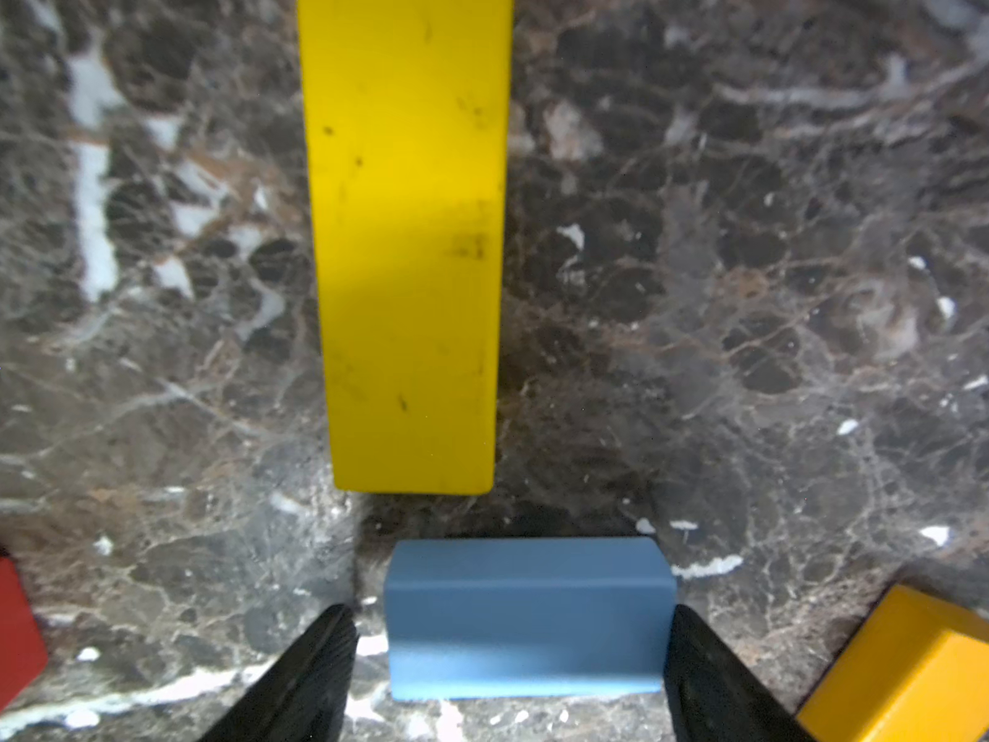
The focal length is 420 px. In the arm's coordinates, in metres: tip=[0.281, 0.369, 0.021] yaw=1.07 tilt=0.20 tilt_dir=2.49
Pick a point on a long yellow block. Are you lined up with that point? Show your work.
Long yellow block: at (407, 245)
Spot straight below the gripper: (508, 616)
Offset right in the image ~ -0.016 m
Offset up in the image ~ 0.075 m
Image right, in the arm's axes = (cos(yaw), sin(yaw)) = (cos(1.07), sin(1.07)) = (0.480, 0.877)
Image up, in the arm's axes = (-sin(yaw), cos(yaw)) = (-0.877, 0.480)
Move = offset right * image right + offset up * image up = -0.016 * (0.480, 0.877) + 0.075 * (-0.877, 0.480) = (-0.073, 0.022) m
Goal = tip + move = (0.281, 0.369) + (-0.073, 0.022) = (0.208, 0.391) m
Length of the move = sqrt((-0.073)**2 + 0.022**2) = 0.076 m
Lined up (within 0.02 m)? 0.076 >= 0.02, so no
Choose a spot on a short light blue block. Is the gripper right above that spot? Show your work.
Short light blue block: at (529, 617)
Spot straight below the gripper: (508, 616)
Offset right in the image ~ 0.003 m
Offset up in the image ~ 0.013 m
Image right, in the arm's axes = (cos(yaw), sin(yaw)) = (cos(1.07), sin(1.07)) = (0.480, 0.877)
Image up, in the arm's axes = (-sin(yaw), cos(yaw)) = (-0.877, 0.480)
Move = offset right * image right + offset up * image up = 0.003 * (0.480, 0.877) + 0.013 * (-0.877, 0.480) = (-0.010, 0.009) m
Goal = tip + move = (0.281, 0.369) + (-0.010, 0.009) = (0.271, 0.378) m
Length of the move = sqrt((-0.010)**2 + 0.009**2) = 0.013 m
Lined up (within 0.02 m)? 0.013 < 0.02, so yes
